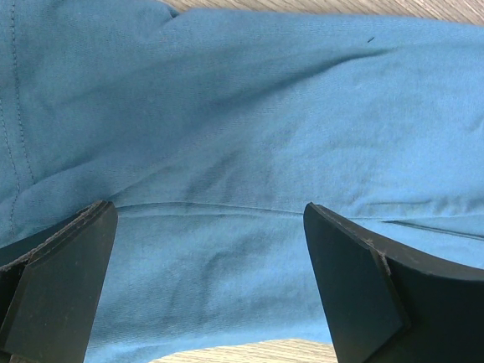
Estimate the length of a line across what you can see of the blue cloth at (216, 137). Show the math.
True size ≈ 18.6 cm
Edges: (216, 10), (216, 344)
Size in pixels = 344 − 10 = 334 px
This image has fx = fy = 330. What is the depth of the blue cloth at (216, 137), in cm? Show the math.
Distance from the camera = focal length × true size ÷ size in pixels = 330 × 18.6 ÷ 334 = 18.4 cm
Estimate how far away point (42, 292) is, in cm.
8.6
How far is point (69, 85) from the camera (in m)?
0.14
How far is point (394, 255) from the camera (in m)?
0.09
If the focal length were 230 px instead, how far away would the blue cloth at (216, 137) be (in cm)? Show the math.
Distance from the camera = focal length × true size ÷ size in pixels = 230 × 18.6 ÷ 334 = 12.8 cm
